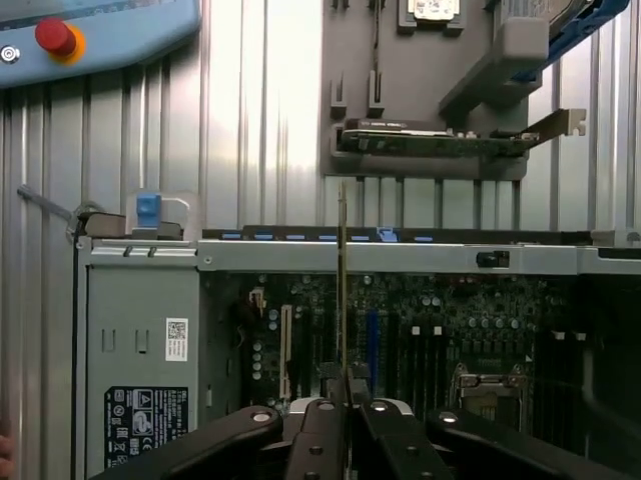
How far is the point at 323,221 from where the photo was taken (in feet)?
1.297

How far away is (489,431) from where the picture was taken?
9.1 centimetres

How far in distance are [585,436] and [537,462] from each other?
0.391m

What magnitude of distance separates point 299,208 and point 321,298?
0.092m

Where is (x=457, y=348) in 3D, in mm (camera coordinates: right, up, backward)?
(133, -100, -379)

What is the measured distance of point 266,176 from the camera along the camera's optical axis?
395 millimetres

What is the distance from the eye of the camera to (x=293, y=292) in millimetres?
372

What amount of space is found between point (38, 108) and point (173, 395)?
13.37 inches

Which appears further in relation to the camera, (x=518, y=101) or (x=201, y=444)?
(x=518, y=101)

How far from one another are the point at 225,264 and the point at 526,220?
31.6 cm

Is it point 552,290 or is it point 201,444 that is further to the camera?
point 552,290

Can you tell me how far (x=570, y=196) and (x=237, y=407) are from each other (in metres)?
0.388

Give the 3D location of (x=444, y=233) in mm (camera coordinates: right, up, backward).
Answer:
(121, 11, -382)

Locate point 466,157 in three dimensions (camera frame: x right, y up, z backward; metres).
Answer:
(0.147, 0.088, -0.394)

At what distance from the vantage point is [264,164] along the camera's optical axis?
39.5 cm

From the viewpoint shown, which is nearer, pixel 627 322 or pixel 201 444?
pixel 201 444

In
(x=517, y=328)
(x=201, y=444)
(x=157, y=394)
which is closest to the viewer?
(x=201, y=444)

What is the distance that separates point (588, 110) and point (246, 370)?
0.431 m

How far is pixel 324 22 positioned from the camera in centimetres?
39.3

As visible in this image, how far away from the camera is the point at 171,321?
0.764 ft

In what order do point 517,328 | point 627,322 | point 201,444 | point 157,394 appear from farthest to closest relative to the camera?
point 517,328, point 627,322, point 157,394, point 201,444

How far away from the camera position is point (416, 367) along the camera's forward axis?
378 millimetres

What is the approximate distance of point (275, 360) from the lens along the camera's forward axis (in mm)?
378
